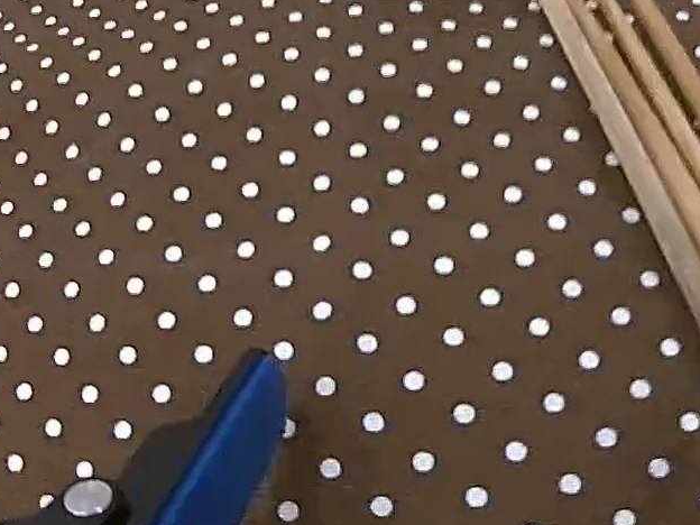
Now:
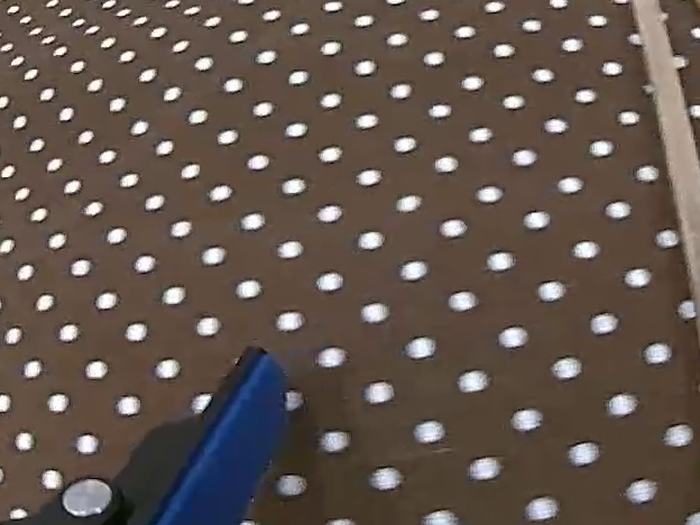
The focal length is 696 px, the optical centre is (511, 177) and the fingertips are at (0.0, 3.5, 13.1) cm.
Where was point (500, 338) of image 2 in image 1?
[489, 371]
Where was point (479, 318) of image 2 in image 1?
[468, 350]
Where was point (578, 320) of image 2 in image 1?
[564, 356]
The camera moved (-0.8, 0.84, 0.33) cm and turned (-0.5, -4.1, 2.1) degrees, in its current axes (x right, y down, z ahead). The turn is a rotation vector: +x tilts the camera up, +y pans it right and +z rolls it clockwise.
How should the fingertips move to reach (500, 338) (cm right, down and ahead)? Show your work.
Same point in image 1: (489, 371)
Lens distortion: too large to triangulate
Estimated depth ≈ 12.9 cm
Right of the camera = (x - centre x) · depth / focal length = (500 - 511) · 12.9 / 696 = -0.2 cm
Down from the camera = (y - centre y) · depth / focal length = (338 - 177) · 12.9 / 696 = 3.0 cm
Offset = (right, down, depth) - fingertips = (-0.2, 3.0, 12.9) - (0.0, 3.5, 13.1) = (-0.2, -0.5, -0.2) cm
If I closed now, would that point be between the fingertips? yes
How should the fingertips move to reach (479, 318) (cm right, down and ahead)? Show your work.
Same point in image 1: (468, 350)
Lens distortion: too large to triangulate
Estimated depth ≈ 13.2 cm
Right of the camera = (x - centre x) · depth / focal length = (479 - 511) · 13.2 / 696 = -0.6 cm
Down from the camera = (y - centre y) · depth / focal length = (318 - 177) · 13.2 / 696 = 2.7 cm
Offset = (right, down, depth) - fingertips = (-0.6, 2.7, 13.2) - (0.0, 3.5, 13.1) = (-0.6, -0.8, 0.1) cm
If I closed now, would that point be between the fingertips? yes
